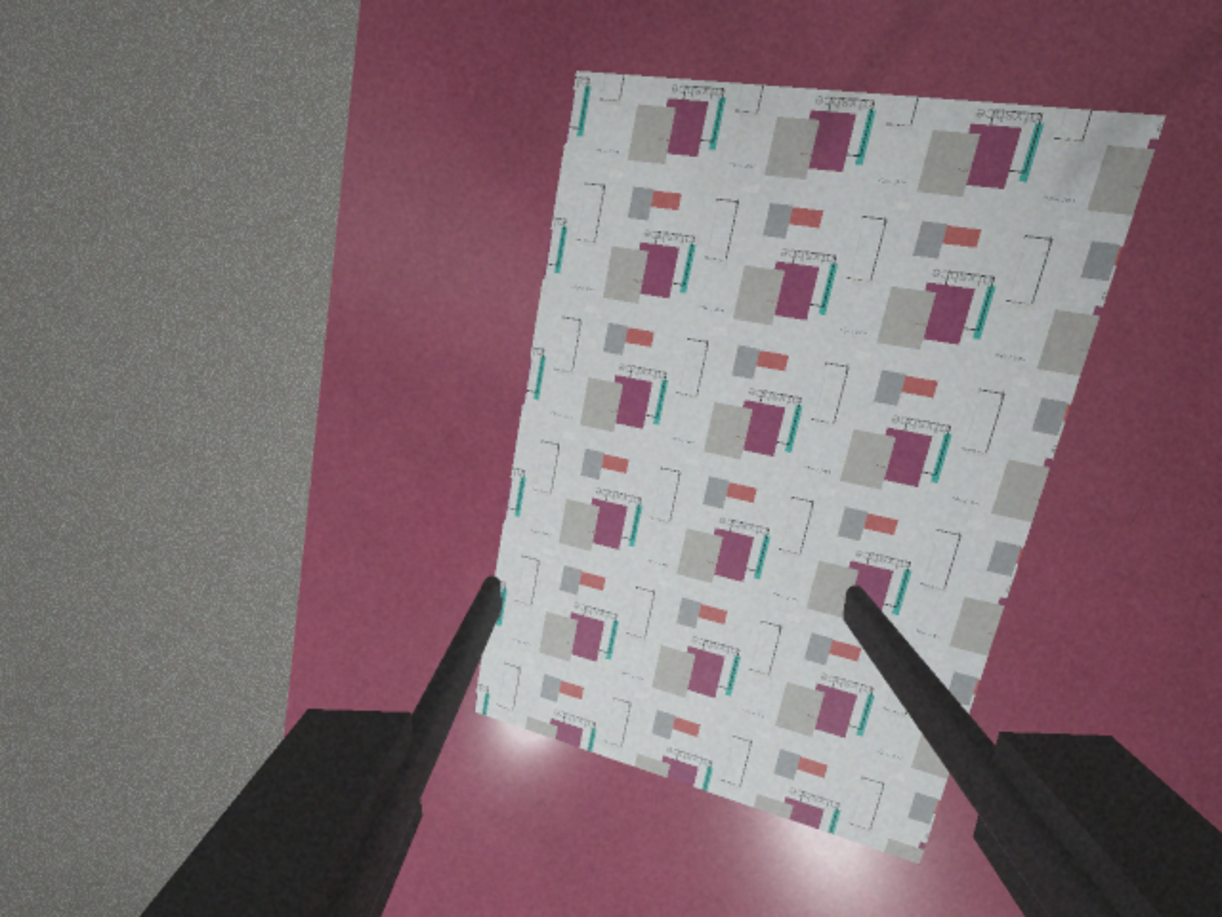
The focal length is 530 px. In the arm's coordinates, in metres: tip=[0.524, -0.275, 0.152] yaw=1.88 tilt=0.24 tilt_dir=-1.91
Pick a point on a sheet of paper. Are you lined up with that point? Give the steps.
Sheet of paper: at (793, 425)
Where the gripper would land: (703, 495)
Gap right in the image: about 0.035 m
Gap up in the image: about 0.032 m
Image right, in the arm's axes = (cos(yaw), sin(yaw)) = (cos(1.88), sin(1.88)) = (-0.304, 0.953)
Image up, in the arm's axes = (-sin(yaw), cos(yaw)) = (-0.953, -0.304)
Move = gap right * image right + gap up * image up = 0.035 * (-0.304, 0.953) + 0.032 * (-0.953, -0.304) = (-0.041, 0.024) m
New position = tip + move = (0.524, -0.275) + (-0.041, 0.024) = (0.483, -0.251) m
Length of the move = sqrt((-0.041)^2 + 0.024^2) = 0.048 m
Lined up (within 0.02 m)? 0.048 >= 0.02, so no
